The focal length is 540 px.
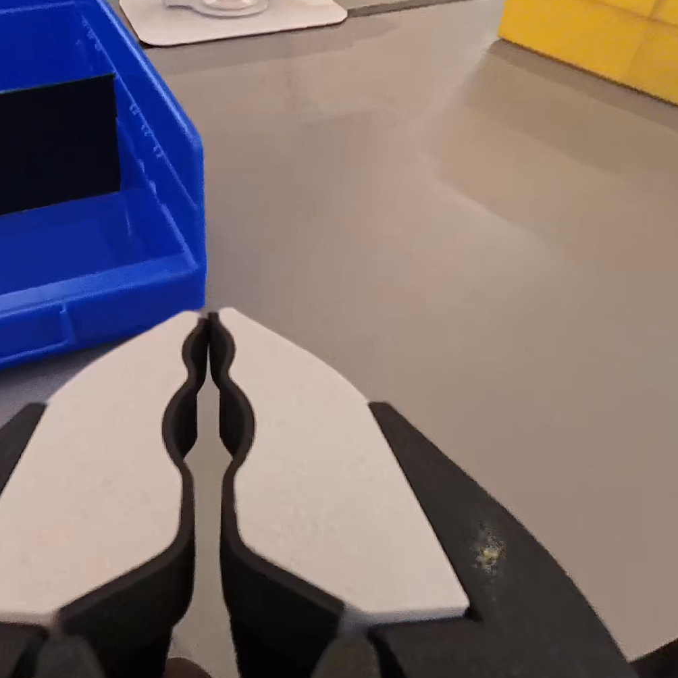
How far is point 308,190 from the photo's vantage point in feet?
1.234

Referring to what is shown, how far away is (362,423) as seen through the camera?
0.094 metres

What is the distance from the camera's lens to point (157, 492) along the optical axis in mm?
73

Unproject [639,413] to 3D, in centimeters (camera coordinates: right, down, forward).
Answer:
(12.8, 3.4, 28.2)

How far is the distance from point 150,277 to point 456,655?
0.648 feet

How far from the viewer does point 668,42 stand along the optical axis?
0.493 meters

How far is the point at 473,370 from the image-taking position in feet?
0.936

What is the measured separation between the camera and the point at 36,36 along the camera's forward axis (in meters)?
0.365

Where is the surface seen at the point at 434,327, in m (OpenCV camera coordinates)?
(0.045, -0.005, 0.302)

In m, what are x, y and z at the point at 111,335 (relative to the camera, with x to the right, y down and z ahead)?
(-0.108, -0.002, 0.238)

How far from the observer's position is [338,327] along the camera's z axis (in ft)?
0.956

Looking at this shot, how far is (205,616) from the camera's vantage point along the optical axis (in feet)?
0.602

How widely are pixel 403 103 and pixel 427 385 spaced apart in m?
0.300

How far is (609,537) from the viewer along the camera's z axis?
23.5 cm
